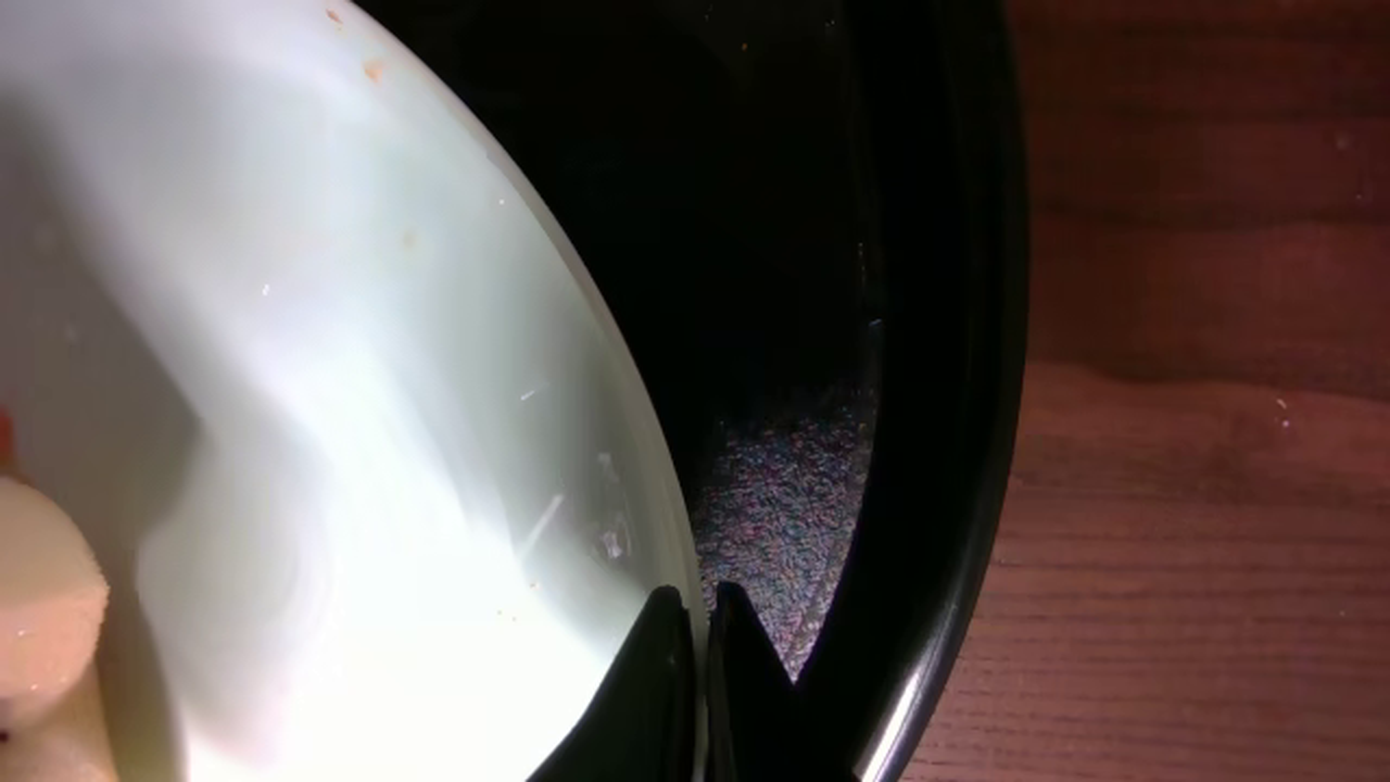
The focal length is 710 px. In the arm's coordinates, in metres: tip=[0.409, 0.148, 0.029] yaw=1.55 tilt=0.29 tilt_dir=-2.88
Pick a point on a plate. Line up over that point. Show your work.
Plate: at (329, 392)
Spot straight below the gripper: (704, 550)
Gap right in the picture ~ -0.062 m
Gap up in the picture ~ 0.030 m
Picture right, in the arm's axes = (cos(yaw), sin(yaw)) = (cos(1.55), sin(1.55)) = (0.021, 1.000)
Picture up, in the arm's axes = (-sin(yaw), cos(yaw)) = (-1.000, 0.021)
Move = gap right * picture right + gap up * picture up = -0.062 * (0.021, 1.000) + 0.030 * (-1.000, 0.021) = (-0.031, -0.061) m
New position = tip + move = (0.409, 0.148) + (-0.031, -0.061) = (0.378, 0.087) m
Distance to move = sqrt((-0.031)**2 + (-0.061)**2) = 0.068 m
Already lined up (within 0.02 m)? 0.068 >= 0.02, so no
